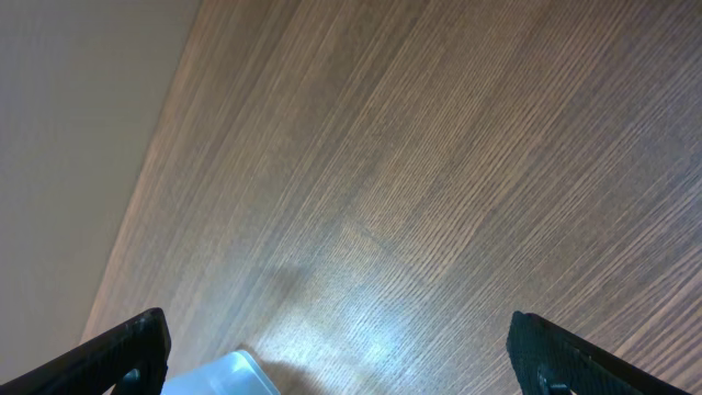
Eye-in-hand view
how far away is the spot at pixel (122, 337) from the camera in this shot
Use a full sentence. The distance from the camera to the spot at pixel (122, 337) is 7.4 centimetres.
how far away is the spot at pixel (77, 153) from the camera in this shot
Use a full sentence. The distance from the camera to the spot at pixel (77, 153) is 40.6 centimetres.
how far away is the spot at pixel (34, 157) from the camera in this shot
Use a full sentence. The distance from the camera to the spot at pixel (34, 157) is 37.7 centimetres.
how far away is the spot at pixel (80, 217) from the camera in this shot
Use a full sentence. The distance from the camera to the spot at pixel (80, 217) is 45.4 centimetres.
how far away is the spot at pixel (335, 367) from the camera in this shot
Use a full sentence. The distance from the camera to the spot at pixel (335, 367) is 34.6 centimetres.
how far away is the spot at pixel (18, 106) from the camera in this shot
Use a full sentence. The distance from the camera to the spot at pixel (18, 106) is 34.3 centimetres.
